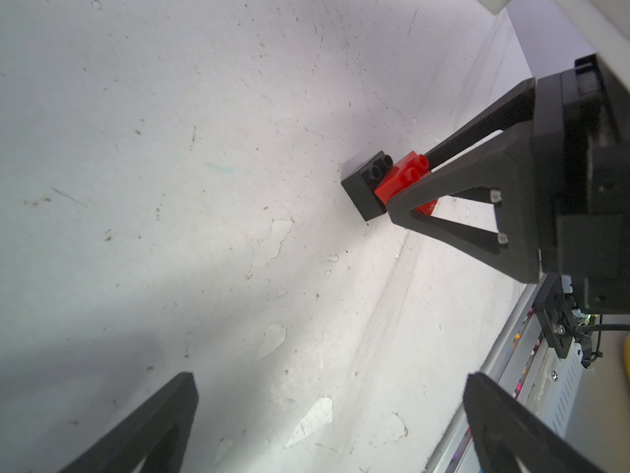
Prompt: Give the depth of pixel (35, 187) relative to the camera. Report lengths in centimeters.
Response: approximately 11.0 cm

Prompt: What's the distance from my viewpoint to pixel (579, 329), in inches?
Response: approximately 12.8 in

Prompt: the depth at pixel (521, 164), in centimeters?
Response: approximately 9.4 cm

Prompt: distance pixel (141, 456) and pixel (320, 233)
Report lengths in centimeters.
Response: approximately 12.1 cm

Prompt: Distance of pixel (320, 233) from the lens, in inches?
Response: approximately 6.7 in

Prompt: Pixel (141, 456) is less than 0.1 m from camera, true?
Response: yes

